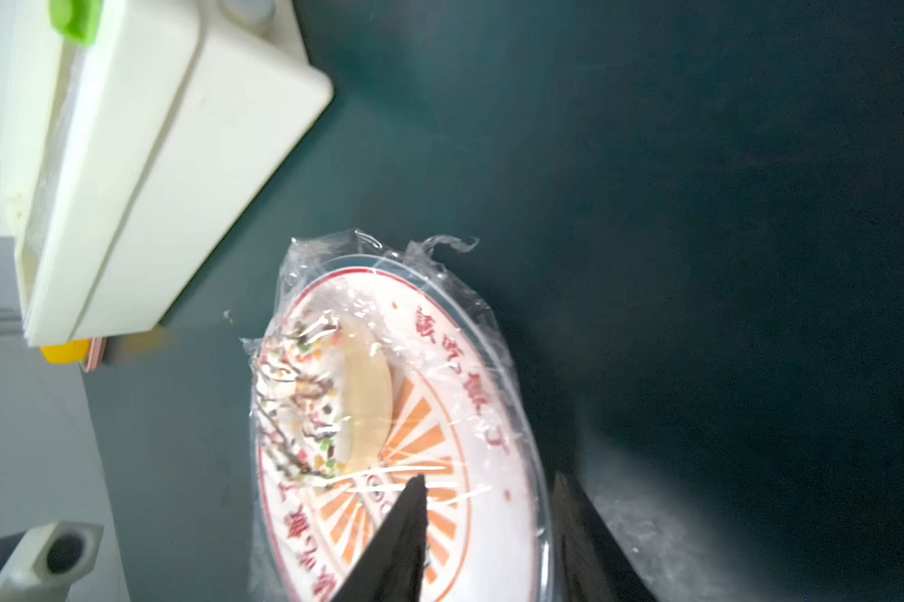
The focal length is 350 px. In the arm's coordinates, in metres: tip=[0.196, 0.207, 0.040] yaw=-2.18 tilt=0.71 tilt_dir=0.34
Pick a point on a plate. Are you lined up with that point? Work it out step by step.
Plate: at (484, 426)
Spot straight below the gripper: (523, 475)
Error right in the image ≈ -0.015 m
Error up in the image ≈ 0.011 m
Image right, in the arm's axes = (cos(yaw), sin(yaw)) = (cos(-2.18), sin(-2.18)) = (-0.572, -0.820)
Image up, in the arm's axes = (-sin(yaw), cos(yaw)) = (0.820, -0.572)
Move = error right * image right + error up * image up = -0.015 * (-0.572, -0.820) + 0.011 * (0.820, -0.572) = (0.018, 0.006) m
Goal = tip + move = (0.196, 0.207) + (0.018, 0.006) = (0.214, 0.213) m
Length of the move = sqrt(0.018^2 + 0.006^2) = 0.019 m
Lined up (within 0.02 m)? 0.019 < 0.02, so yes
